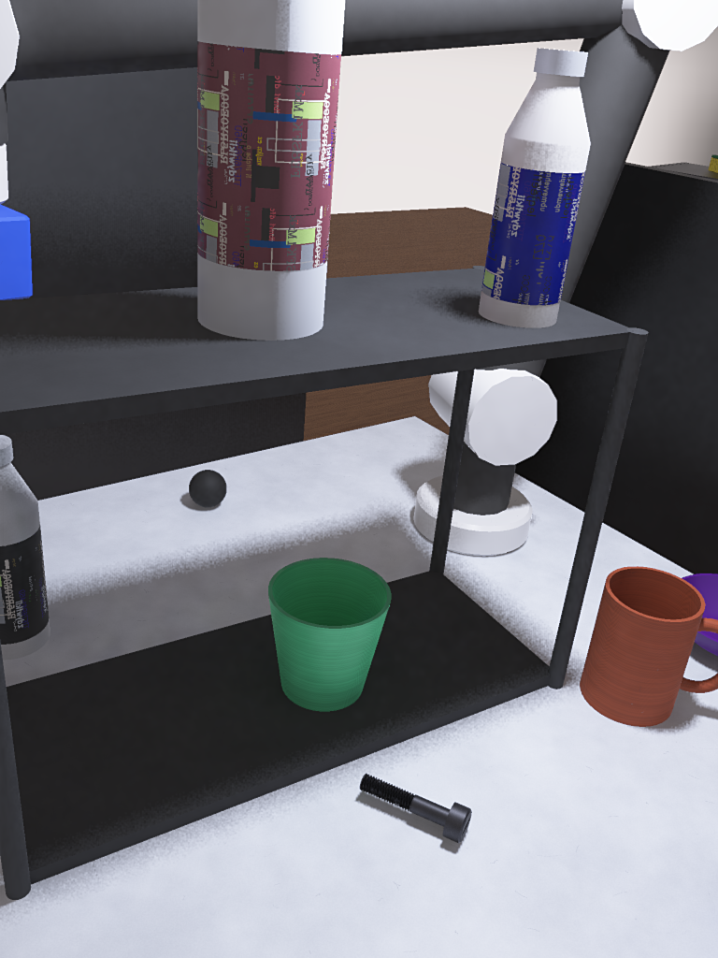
Say the depth of the point at <363, 596>. Answer in a sentence. The estimated depth of the point at <363, 596> from the camera is 67.9 cm.
what depth is the point at <252, 756> at
Tell me briefly. The point at <252, 756> is at a depth of 60.8 cm.
Is it the bottle @ <538, 196> or the ball @ <208, 488> that's closer to the camera? Answer in a sentence. When the bottle @ <538, 196> and the ball @ <208, 488> are compared by distance to the camera, the closer is the bottle.
quick check: the point at <251, 318> or the cup @ <323, 651> closer to cam? Answer in a sentence. Of the two, the point at <251, 318> and the cup @ <323, 651>, the one nearest the camera is the point at <251, 318>.
Need depth of the bolt @ <422, 806> from the camera. Tell me briefly. From the lens, the bolt @ <422, 806> is about 57.5 cm away.
Where along the depth axis is the point at <191, 591>, counting from the camera? Answer in a sentence. The range from the camera to the point at <191, 591> is 79.4 cm.
